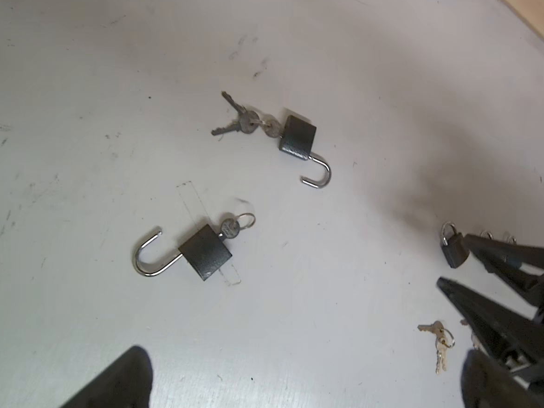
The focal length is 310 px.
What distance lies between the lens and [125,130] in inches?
9.70

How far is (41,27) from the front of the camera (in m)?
0.231

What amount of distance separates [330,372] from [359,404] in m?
0.049

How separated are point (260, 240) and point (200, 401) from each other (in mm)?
126

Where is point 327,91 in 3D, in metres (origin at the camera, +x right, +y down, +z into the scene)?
(0.058, -0.108, 0.308)

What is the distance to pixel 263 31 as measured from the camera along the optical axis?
28.6 cm

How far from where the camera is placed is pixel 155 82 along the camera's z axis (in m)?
0.254

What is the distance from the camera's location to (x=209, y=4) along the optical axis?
0.886ft

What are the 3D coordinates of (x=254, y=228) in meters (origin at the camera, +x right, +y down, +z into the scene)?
(-0.014, 0.020, 0.279)

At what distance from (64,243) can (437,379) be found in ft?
1.286

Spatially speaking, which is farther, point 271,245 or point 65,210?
point 271,245

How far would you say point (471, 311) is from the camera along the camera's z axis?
0.729 feet

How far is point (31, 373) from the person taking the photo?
0.739 ft

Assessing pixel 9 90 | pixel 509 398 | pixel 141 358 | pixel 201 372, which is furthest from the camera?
pixel 201 372

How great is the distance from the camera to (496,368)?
2.98 inches

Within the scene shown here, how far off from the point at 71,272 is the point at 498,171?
49.5 centimetres

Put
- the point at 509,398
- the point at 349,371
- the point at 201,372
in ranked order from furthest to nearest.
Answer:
the point at 349,371 → the point at 201,372 → the point at 509,398

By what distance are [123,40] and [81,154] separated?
0.287 feet

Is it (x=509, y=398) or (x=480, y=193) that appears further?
(x=480, y=193)

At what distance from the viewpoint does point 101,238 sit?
0.240 meters

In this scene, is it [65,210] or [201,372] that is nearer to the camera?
[65,210]

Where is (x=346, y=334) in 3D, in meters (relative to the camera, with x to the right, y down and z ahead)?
(0.076, 0.122, 0.308)

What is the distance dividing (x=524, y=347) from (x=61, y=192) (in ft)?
1.061
